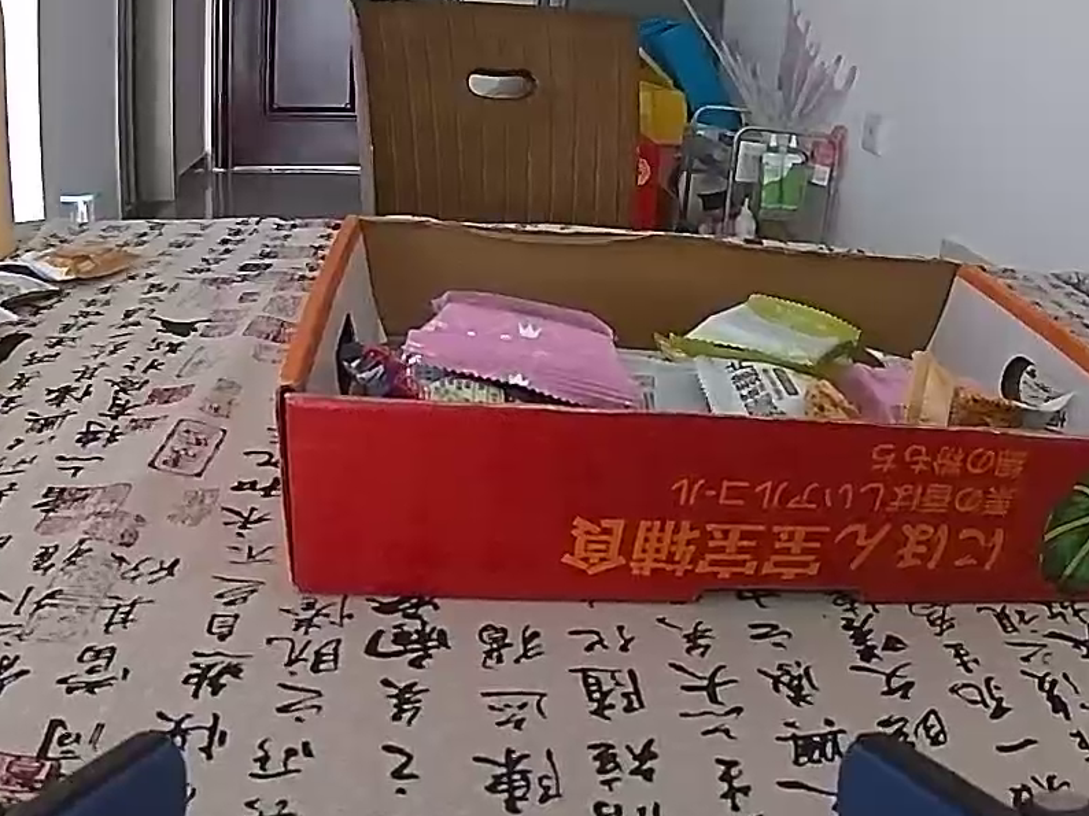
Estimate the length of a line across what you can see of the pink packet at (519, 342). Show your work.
Real size: about 6.7 cm
Opposite edges: (433, 318), (628, 373)
Size in the image = sqrt((628 - 433)^2 + (373 - 318)^2) = 203 px
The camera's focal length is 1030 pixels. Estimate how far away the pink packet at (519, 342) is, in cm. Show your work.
Depth = focal length * real size / size in the image = 1030 * 6.7 / 203 = 34.0 cm
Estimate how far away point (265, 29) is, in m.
4.275
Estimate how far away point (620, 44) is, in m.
1.272
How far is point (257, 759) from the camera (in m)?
0.251
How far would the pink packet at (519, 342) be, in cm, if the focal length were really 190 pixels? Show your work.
Depth = focal length * real size / size in the image = 190 * 6.7 / 203 = 6.3 cm
